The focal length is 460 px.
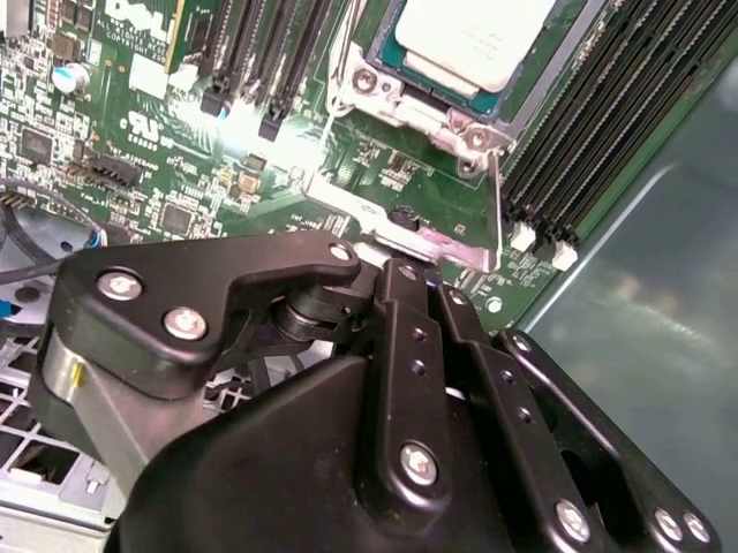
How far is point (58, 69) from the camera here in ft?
0.514

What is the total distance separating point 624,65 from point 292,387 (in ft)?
0.528

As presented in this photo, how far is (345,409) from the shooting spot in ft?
0.248

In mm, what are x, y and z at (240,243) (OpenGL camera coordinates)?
(-27, 7, -98)

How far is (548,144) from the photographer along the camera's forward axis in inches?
6.85

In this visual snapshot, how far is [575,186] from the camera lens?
7.13 inches

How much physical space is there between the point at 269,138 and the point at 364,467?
143 mm

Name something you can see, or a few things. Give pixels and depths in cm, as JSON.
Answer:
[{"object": "thin metal lever rod", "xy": [498, 195], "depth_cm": 17.8}, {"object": "cpu cover", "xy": [422, 236], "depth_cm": 15.3}]

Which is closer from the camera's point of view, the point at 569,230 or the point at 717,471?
the point at 717,471

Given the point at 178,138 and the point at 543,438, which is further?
the point at 178,138

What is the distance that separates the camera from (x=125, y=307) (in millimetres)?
67

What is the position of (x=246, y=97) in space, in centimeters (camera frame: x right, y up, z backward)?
(-4.1, 6.1, -15.6)

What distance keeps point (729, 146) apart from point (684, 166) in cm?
1.5

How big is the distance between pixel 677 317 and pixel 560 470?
3.89 inches

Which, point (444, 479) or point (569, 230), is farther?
point (569, 230)

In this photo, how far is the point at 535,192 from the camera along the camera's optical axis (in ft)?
0.604

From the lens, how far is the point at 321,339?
0.376 ft

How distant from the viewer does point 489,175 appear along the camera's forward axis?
0.590 feet
